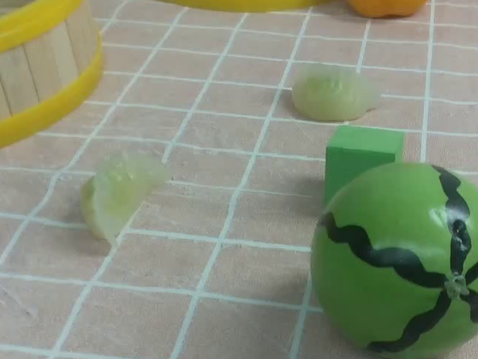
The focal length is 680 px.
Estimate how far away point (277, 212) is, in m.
0.355
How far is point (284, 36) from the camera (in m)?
0.512
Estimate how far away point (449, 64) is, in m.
0.485
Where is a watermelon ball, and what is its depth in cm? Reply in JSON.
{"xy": [410, 238], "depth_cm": 23.2}
